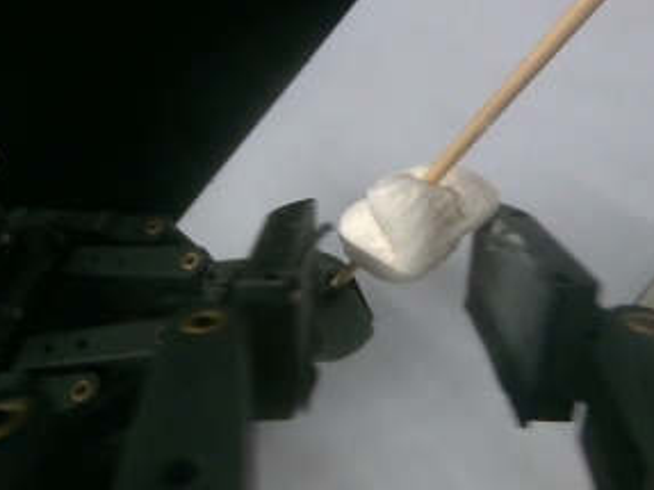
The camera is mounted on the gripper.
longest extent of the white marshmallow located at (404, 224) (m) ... 0.026
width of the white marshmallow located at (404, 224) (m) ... 0.017
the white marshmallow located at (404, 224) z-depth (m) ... 0.086
